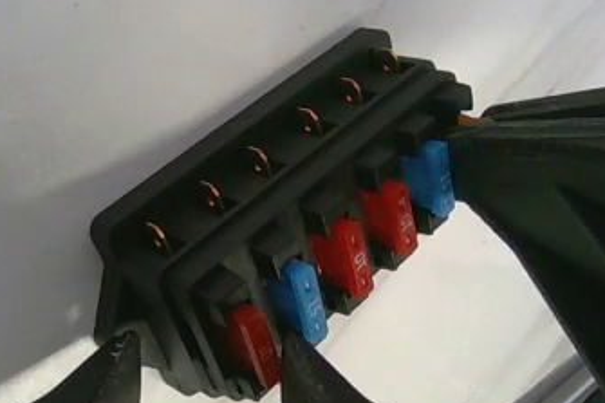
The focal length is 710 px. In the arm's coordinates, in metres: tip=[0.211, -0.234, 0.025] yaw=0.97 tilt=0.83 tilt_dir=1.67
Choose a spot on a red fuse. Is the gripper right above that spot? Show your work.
Red fuse: at (340, 253)
Going straight down, the gripper lands at: (180, 343)
Gap right in the picture ≈ 0.029 m
Gap up in the picture ≈ 0.018 m
Picture right, in the arm's axes = (cos(yaw), sin(yaw)) = (cos(0.97), sin(0.97)) = (0.565, 0.825)
Picture up, in the arm's axes = (-sin(yaw), cos(yaw)) = (-0.825, 0.565)
Move = gap right × picture right + gap up × picture up = 0.029 × (0.565, 0.825) + 0.018 × (-0.825, 0.565) = (0.002, 0.034) m
Goal = tip + move = (0.211, -0.234) + (0.002, 0.034) = (0.213, -0.200) m
Length of the move = √(0.002² + 0.034²) = 0.034 m
Lined up (within 0.02 m)? 0.034 ≥ 0.02, so no
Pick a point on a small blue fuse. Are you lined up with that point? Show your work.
Small blue fuse: at (295, 295)
Going straight down, the gripper lands at: (180, 343)
Gap right in the picture ≈ 0.014 m
Gap up in the picture ≈ 0.013 m
Picture right, in the arm's axes = (cos(yaw), sin(yaw)) = (cos(0.97), sin(0.97)) = (0.565, 0.825)
Picture up, in the arm's axes = (-sin(yaw), cos(yaw)) = (-0.825, 0.565)
Move = gap right × picture right + gap up × picture up = 0.014 × (0.565, 0.825) + 0.013 × (-0.825, 0.565) = (-0.003, 0.019) m
Goal = tip + move = (0.211, -0.234) + (-0.003, 0.019) = (0.208, -0.215) m
Length of the move = √((-0.003)² + 0.019²) = 0.019 m
Lined up (within 0.02 m)? 0.019 < 0.02, so yes
